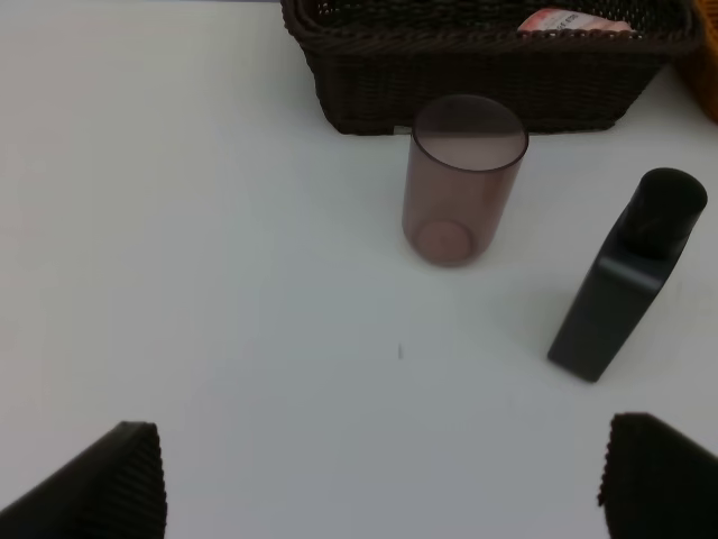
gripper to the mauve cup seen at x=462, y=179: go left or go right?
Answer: right
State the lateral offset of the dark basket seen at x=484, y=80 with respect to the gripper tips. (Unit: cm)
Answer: 8.2 centimetres right
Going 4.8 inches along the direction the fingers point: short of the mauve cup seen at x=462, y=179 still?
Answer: yes
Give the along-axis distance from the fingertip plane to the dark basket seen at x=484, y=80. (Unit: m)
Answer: 0.386 metres
